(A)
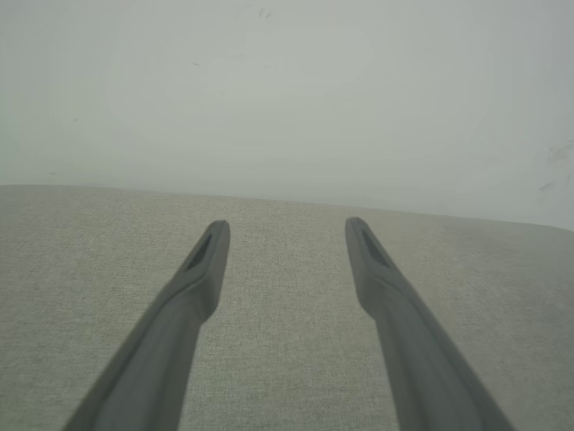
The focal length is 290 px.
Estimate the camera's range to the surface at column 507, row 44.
The camera is 517mm from the surface at column 507, row 44.

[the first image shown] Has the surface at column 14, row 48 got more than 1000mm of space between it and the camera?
no

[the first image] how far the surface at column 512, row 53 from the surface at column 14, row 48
They're about 889mm apart.

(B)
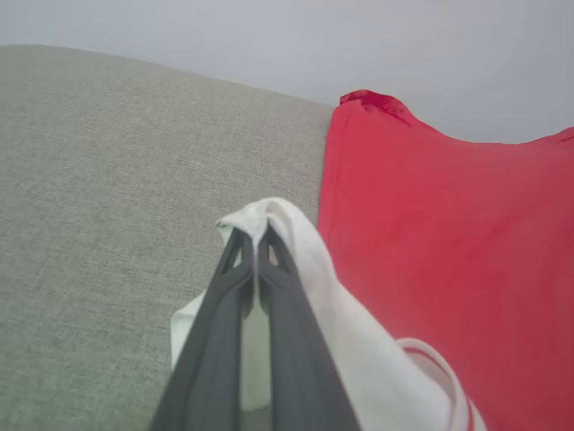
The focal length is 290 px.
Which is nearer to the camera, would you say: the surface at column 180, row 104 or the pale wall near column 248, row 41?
Going with the surface at column 180, row 104.

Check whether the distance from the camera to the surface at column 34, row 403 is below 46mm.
no

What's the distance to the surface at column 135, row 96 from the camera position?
I'd say 267mm.

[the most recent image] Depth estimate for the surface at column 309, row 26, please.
456mm.

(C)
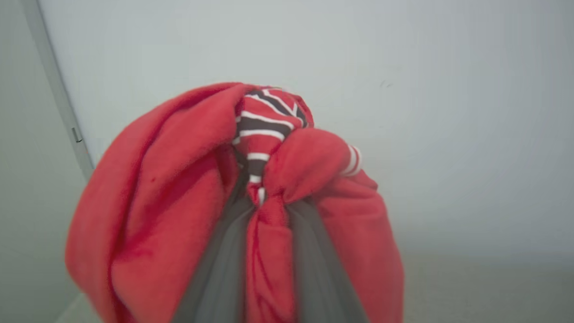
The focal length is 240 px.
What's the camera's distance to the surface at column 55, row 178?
Roughly 480mm from the viewpoint.

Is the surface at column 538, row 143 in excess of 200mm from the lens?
yes

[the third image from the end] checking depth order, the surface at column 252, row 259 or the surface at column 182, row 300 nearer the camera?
The surface at column 182, row 300, by the look of it.

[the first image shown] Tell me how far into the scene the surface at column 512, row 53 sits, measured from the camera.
526mm or so.

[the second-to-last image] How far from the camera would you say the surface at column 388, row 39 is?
Its depth is about 468mm.

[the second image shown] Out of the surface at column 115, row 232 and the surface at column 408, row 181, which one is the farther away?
That would be the surface at column 408, row 181.

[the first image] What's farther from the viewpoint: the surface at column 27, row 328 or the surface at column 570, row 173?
I think the surface at column 570, row 173.

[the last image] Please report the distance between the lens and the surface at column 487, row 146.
451mm from the camera.

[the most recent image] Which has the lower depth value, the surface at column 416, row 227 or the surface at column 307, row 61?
Should be the surface at column 307, row 61.

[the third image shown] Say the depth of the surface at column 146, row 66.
Approximately 478mm.

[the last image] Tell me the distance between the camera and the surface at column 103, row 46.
Roughly 471mm.

